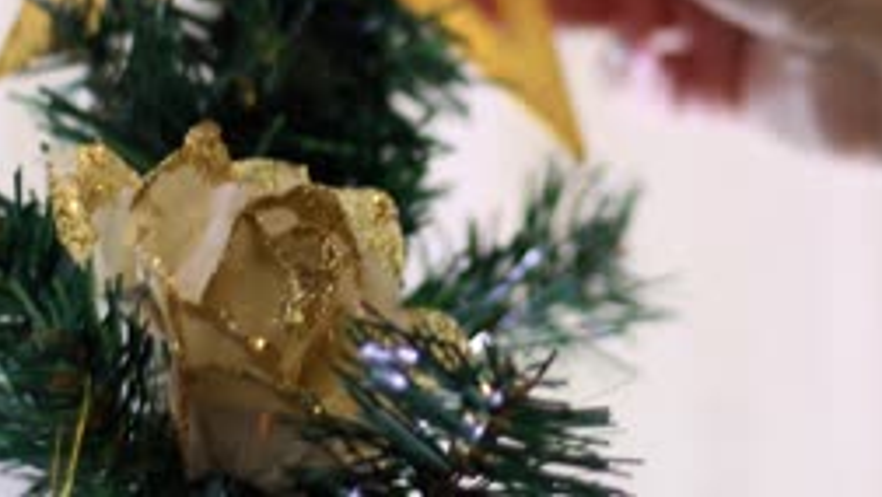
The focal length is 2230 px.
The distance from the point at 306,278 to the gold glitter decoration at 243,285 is 14 mm.
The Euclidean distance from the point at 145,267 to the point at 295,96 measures 108 mm.
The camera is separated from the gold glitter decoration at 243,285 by 505 mm.
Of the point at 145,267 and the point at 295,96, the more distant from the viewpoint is the point at 295,96.
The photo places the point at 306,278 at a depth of 508 mm.
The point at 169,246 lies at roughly 505 mm from the camera.
